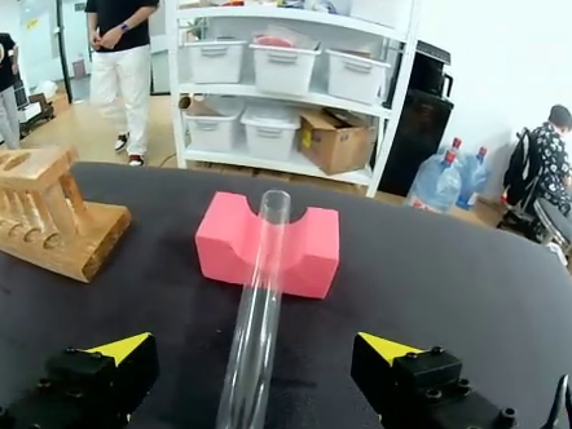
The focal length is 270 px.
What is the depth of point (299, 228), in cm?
16.0
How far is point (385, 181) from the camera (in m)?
1.58
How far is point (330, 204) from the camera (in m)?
0.24
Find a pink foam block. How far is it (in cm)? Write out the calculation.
Position in the image: (306, 257)
Edges: (195, 233), (338, 257)
Size in pixels = √((338 - 195)² + (257 - 233)²) = 145 px
Actual size ≈ 7.9 cm
Distance from the camera = focal length · actual size / size in pixels = 270 · 7.9 / 145 = 14.7 cm
